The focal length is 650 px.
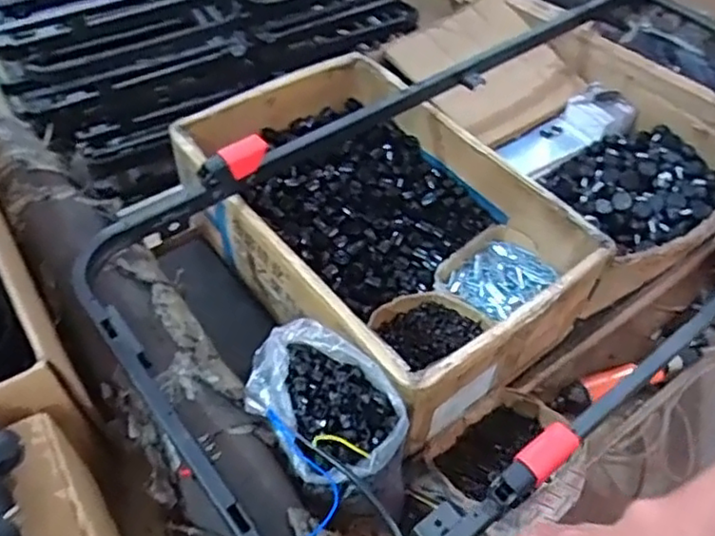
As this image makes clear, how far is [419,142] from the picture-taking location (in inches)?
41.02

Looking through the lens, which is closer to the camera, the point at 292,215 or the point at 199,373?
the point at 199,373

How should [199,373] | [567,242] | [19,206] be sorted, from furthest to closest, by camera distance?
[567,242] → [19,206] → [199,373]

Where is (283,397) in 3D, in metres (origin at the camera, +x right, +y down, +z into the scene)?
(-0.073, 0.129, 0.651)

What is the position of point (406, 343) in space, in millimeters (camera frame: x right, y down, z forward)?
(64, 99, 853)

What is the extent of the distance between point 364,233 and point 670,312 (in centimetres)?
48.8

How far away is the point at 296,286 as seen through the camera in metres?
0.782

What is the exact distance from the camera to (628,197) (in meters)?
0.956

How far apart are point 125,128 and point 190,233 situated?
27.69 inches

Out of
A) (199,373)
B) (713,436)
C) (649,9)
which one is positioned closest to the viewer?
(199,373)

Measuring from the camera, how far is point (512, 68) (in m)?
1.174

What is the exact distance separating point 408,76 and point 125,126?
79.2 cm

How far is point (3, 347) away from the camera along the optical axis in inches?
22.59

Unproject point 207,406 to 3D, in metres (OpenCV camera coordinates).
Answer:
(-0.147, 0.136, 0.644)

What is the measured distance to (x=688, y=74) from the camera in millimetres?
1094

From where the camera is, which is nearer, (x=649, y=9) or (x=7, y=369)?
(x=7, y=369)

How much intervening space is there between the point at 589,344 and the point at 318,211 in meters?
0.443

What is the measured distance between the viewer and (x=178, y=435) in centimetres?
57.7

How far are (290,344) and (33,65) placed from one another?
1.069m

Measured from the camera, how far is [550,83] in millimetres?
1188

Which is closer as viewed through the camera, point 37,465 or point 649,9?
point 37,465

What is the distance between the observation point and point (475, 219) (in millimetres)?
979

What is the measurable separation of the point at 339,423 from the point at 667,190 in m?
0.651
